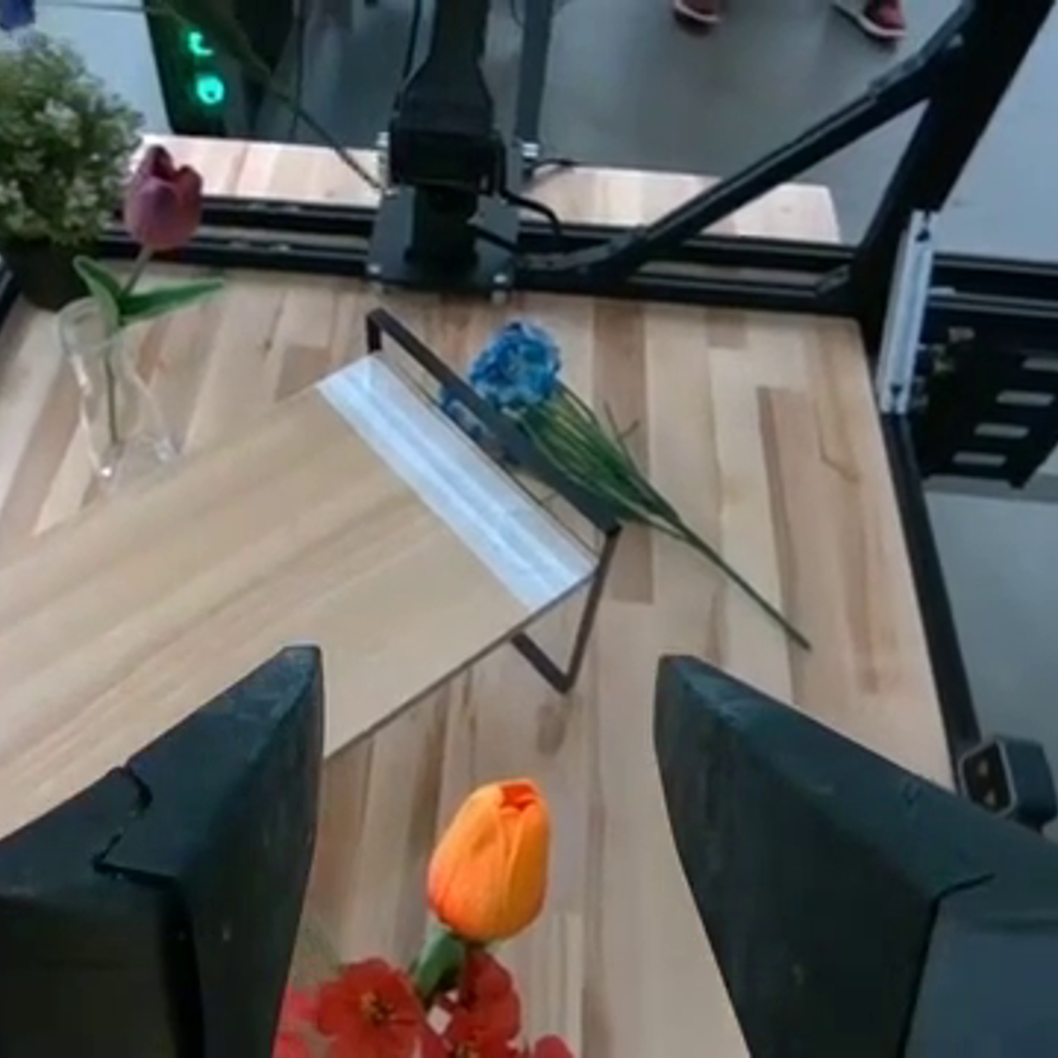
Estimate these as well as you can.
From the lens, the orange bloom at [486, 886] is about 28.5 centimeters away.
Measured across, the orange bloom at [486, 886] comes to 3.4 centimeters.
